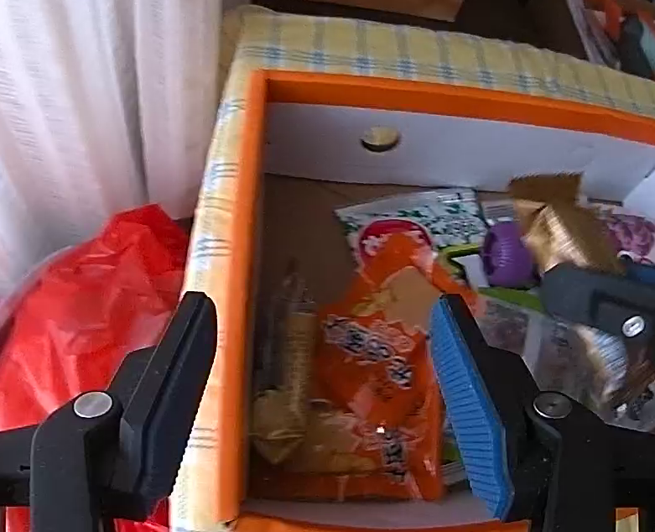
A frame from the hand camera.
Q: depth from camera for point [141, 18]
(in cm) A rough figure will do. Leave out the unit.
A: 24
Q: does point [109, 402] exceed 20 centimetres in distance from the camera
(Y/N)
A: N.
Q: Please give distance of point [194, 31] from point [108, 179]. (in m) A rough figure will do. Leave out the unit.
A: 0.15
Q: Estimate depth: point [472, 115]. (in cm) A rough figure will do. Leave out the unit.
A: 23
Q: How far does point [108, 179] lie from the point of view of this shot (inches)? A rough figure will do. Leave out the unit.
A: 14
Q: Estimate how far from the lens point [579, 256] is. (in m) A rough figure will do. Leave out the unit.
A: 0.16
